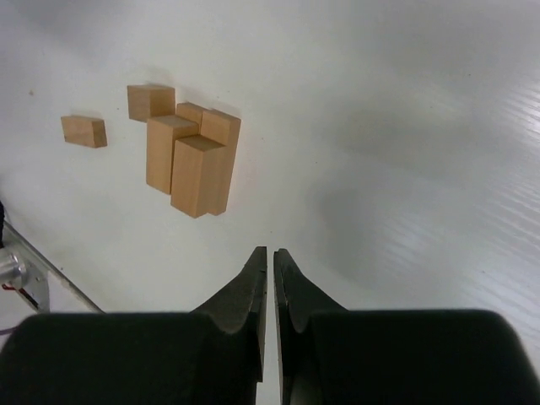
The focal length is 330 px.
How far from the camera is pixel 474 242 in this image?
0.179m

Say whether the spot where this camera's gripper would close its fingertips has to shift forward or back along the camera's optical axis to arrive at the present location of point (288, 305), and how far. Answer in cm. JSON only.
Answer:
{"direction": "back", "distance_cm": 6.7}

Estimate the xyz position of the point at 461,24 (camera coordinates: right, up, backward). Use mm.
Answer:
(87, 85, -153)

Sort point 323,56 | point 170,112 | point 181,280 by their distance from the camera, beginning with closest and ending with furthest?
point 323,56
point 170,112
point 181,280

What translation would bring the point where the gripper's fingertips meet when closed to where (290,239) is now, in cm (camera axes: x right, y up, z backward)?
(1.3, -0.2, -9.1)

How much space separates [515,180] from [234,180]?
0.567 ft

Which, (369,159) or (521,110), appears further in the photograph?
(369,159)

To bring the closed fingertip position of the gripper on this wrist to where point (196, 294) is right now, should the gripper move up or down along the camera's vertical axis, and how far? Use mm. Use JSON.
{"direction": "down", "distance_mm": 62}

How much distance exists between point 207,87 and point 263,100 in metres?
0.048

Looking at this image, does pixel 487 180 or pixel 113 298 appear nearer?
pixel 487 180

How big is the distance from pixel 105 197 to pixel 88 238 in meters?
0.078

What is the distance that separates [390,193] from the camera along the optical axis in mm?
194

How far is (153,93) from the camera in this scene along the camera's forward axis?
23.7 cm

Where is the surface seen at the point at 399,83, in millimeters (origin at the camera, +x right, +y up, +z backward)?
(65, 65, -174)

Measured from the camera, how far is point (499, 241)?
17.2 cm

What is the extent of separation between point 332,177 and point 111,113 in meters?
0.215

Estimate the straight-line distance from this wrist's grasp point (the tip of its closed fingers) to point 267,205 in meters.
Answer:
0.096

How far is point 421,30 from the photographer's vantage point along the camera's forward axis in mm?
162

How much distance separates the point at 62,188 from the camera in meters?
0.386

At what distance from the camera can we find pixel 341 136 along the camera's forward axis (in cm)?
19.8

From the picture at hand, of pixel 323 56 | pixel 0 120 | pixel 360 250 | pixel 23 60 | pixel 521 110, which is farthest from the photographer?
pixel 0 120

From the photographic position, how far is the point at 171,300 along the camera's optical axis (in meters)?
0.339

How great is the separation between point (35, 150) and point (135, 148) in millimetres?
187

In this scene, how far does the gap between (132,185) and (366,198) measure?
0.730ft

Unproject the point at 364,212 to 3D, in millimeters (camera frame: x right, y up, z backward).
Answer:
(54, -3, -205)

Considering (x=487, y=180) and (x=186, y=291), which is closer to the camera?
(x=487, y=180)

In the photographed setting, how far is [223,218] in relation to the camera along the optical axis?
26.8 centimetres
